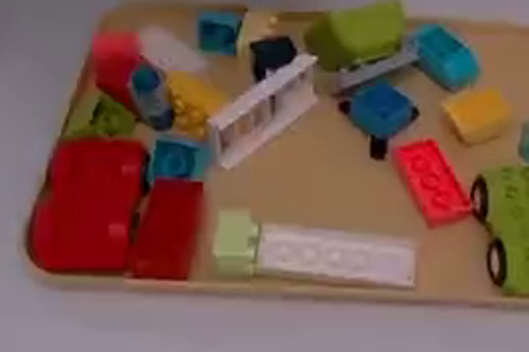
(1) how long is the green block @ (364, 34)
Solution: approx. 0.076 metres
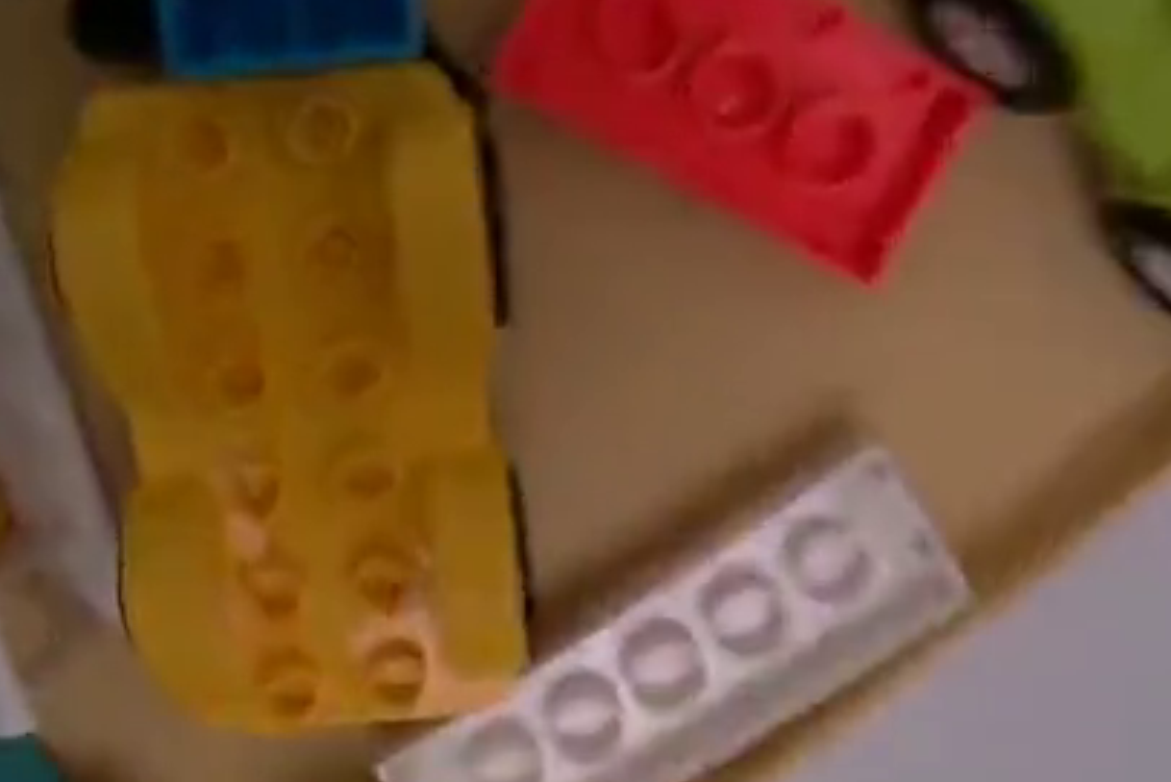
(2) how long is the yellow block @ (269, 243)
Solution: approx. 0.092 metres
